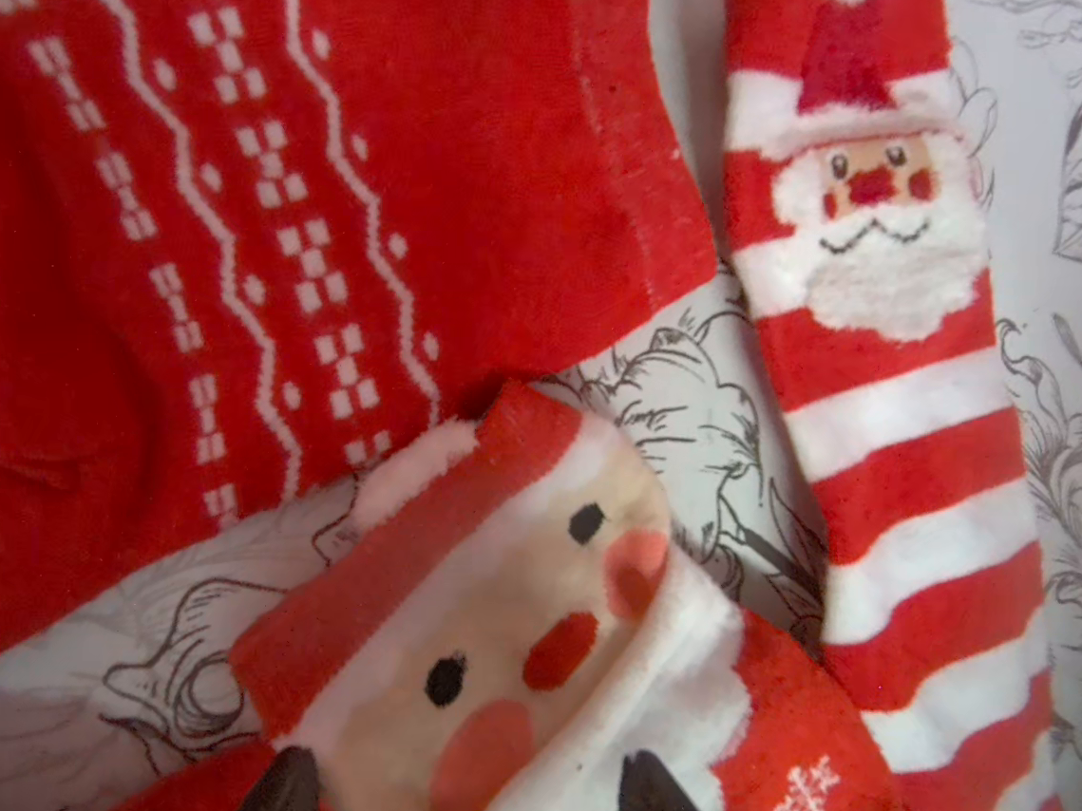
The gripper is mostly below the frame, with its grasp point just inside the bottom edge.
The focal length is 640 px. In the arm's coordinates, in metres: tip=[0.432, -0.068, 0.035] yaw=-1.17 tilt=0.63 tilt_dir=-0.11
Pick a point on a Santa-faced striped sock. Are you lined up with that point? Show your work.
Santa-faced striped sock: pixel (884, 419)
Going straight down, the gripper lands at: (446, 750)
Error right in the image ≈ 0.098 m
Error up in the image ≈ 0.054 m
Image right, in the arm's axes = (cos(yaw), sin(yaw)) = (cos(-1.17), sin(-1.17)) = (0.390, -0.921)
Image up, in the arm's axes = (-sin(yaw), cos(yaw)) = (0.921, 0.390)
Move = error right * image right + error up * image up = 0.098 * (0.390, -0.921) + 0.054 * (0.921, 0.390) = (0.088, -0.069) m
New position = tip + move = (0.432, -0.068) + (0.088, -0.069) = (0.520, -0.137) m
Length of the move = sqrt(0.088^2 + (-0.069)^2) = 0.112 m
Lined up (within 0.02 m)? 0.112 >= 0.02, so no
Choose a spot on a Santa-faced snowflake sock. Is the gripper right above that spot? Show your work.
Santa-faced snowflake sock: pixel (509, 637)
Going straight down, the gripper lands at: (446, 750)
Error right in the image ≈ 0.012 m
Error up in the image ≈ 0.016 m
Image right, in the arm's axes = (cos(yaw), sin(yaw)) = (cos(-1.17), sin(-1.17)) = (0.390, -0.921)
Image up, in the arm's axes = (-sin(yaw), cos(yaw)) = (0.921, 0.390)
Move = error right * image right + error up * image up = 0.012 * (0.390, -0.921) + 0.016 * (0.921, 0.390) = (0.019, -0.005) m
New position = tip + move = (0.432, -0.068) + (0.019, -0.005) = (0.451, -0.073) m
Length of the move = sqrt(0.019^2 + (-0.005)^2) = 0.01965 m
Lined up (within 0.02 m)? 0.01965 < 0.02, so yes
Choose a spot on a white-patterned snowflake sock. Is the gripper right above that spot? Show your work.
White-patterned snowflake sock: pixel (181, 210)
Going straight down, the gripper lands at: (446, 750)
Error right in the image ≈ -0.043 m
Error up in the image ≈ 0.081 m
Image right, in the arm's axes = (cos(yaw), sin(yaw)) = (cos(-1.17), sin(-1.17)) = (0.390, -0.921)
Image up, in the arm's axes = (-sin(yaw), cos(yaw)) = (0.921, 0.390)
Move = error right * image right + error up * image up = -0.043 * (0.390, -0.921) + 0.081 * (0.921, 0.390) = (0.058, 0.071) m
New position = tip + move = (0.432, -0.068) + (0.058, 0.071) = (0.490, 0.003) m
Length of the move = sqrt(0.058^2 + 0.071^2) = 0.092 m
Lined up (within 0.02 m)? 0.092 >= 0.02, so no
